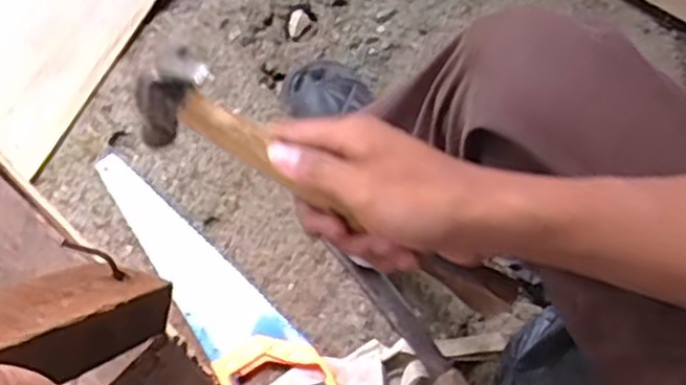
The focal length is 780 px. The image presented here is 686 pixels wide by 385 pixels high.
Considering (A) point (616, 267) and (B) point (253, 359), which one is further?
(B) point (253, 359)

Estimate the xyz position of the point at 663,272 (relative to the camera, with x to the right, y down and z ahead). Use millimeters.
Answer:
(166, 42, 403)

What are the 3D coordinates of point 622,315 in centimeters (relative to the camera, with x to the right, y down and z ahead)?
(17.6, 7.8, 48.7)

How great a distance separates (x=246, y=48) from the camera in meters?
1.083

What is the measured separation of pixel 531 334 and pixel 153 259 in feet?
1.519

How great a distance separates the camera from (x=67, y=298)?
39.9 cm

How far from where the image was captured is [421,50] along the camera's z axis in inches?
42.81

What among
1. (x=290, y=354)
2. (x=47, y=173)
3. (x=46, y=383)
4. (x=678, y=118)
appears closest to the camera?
(x=46, y=383)

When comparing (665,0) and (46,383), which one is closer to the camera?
(46,383)

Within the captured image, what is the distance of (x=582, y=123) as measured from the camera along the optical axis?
1.509ft

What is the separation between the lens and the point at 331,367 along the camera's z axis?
87.9 cm

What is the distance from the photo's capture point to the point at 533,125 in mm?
466

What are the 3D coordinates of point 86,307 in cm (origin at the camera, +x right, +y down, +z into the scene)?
(-13.0, 5.8, 39.0)

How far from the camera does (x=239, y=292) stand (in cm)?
92.0

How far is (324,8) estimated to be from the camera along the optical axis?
1110mm

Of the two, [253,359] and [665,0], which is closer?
[253,359]

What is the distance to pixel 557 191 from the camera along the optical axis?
16.04 inches

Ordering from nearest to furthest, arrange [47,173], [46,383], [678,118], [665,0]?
[46,383]
[678,118]
[47,173]
[665,0]

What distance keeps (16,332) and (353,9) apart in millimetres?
848

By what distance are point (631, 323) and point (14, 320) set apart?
358 millimetres

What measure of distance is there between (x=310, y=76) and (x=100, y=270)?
0.594 m

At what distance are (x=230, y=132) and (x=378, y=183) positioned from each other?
0.317 ft

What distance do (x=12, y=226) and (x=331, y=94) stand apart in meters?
0.495
